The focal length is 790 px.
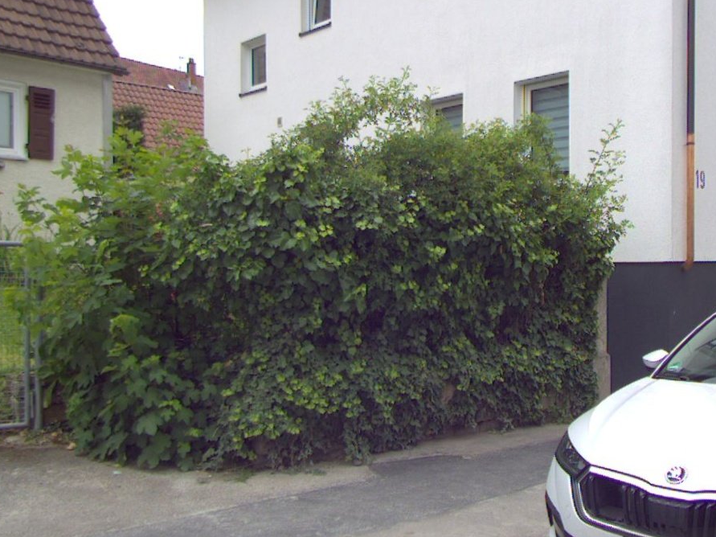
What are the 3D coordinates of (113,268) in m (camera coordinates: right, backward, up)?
(-1.92, -6.29, 0.00)

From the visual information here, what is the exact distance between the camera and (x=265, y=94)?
14.6m

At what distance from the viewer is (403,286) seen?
6451 millimetres

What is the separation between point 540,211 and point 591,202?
0.76m

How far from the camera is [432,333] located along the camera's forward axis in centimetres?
684

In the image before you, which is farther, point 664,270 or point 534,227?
point 664,270

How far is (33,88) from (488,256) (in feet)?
30.4

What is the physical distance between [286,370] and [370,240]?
3.77 ft

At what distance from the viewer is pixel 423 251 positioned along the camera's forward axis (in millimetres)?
6309

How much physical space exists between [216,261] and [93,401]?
1.60m

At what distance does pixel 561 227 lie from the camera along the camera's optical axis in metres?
7.65

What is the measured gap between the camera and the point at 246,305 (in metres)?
5.77

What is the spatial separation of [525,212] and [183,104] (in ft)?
83.4

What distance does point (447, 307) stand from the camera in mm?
6782

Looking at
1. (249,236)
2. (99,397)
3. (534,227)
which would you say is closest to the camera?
(249,236)

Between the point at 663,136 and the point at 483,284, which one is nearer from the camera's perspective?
the point at 483,284

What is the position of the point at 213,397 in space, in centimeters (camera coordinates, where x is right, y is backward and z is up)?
(-106, -589, -92)

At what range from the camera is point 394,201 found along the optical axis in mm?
6825

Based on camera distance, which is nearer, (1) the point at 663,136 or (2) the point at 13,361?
(2) the point at 13,361

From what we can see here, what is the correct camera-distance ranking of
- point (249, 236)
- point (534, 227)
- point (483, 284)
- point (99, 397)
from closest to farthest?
1. point (249, 236)
2. point (99, 397)
3. point (483, 284)
4. point (534, 227)

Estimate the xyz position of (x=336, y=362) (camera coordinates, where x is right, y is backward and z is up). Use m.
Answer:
(-0.16, -6.13, -0.70)

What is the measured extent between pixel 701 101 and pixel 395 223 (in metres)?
4.97

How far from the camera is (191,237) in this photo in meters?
5.65
